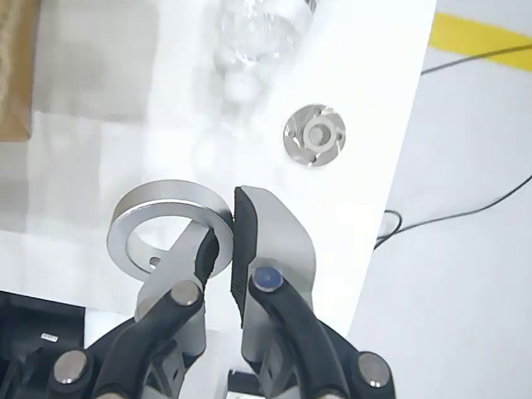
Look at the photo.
**Question:** Hey, how wide's the round metal flange near (314, 131)?
A: 0.034 metres B: 0.101 metres C: 0.175 metres D: 0.058 metres
**Answer:** D

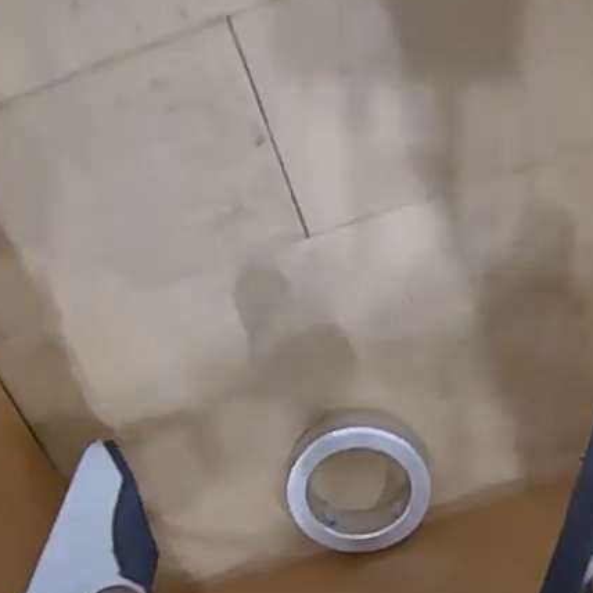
**Question:** Hey, how wide's the metal flanged bushing near (398, 502)?
A: 0.050 metres B: 0.035 metres
**Answer:** A

